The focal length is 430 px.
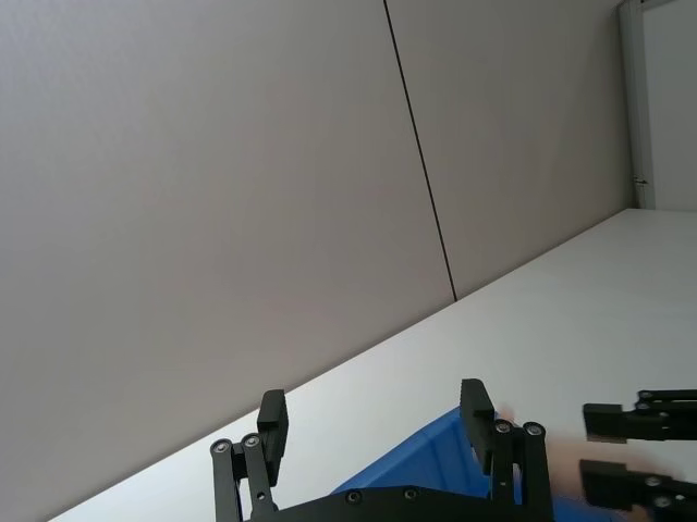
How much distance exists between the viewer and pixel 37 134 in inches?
14.84

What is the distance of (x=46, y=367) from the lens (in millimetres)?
399

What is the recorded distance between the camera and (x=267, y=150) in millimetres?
477

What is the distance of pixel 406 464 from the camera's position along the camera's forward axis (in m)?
0.281

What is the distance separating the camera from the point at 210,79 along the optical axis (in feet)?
1.443

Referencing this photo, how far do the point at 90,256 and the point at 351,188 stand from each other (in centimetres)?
29.0

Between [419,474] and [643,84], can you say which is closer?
[419,474]

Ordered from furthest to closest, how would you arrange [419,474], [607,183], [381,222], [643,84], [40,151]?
[607,183] → [643,84] → [381,222] → [40,151] → [419,474]

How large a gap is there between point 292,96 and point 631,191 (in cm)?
68.6

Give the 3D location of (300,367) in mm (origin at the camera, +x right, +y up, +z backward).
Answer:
(-62, -139, -528)

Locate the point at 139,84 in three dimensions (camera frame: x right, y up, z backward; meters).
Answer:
(-0.203, 0.164, -0.410)

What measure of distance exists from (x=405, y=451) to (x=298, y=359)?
261 mm

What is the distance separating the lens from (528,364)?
46.0cm

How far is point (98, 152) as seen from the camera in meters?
0.400

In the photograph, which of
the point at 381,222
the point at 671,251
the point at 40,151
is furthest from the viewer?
the point at 671,251

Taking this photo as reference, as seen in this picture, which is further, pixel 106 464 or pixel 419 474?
pixel 106 464

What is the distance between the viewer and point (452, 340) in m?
0.542

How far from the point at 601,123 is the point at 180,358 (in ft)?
2.496

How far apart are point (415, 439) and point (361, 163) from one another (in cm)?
34.2

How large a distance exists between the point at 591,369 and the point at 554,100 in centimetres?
44.5

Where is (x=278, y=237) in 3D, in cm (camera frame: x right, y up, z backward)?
(-8.3, 1.9, -49.5)

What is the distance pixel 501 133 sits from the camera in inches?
25.05

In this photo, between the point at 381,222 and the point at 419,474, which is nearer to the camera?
the point at 419,474
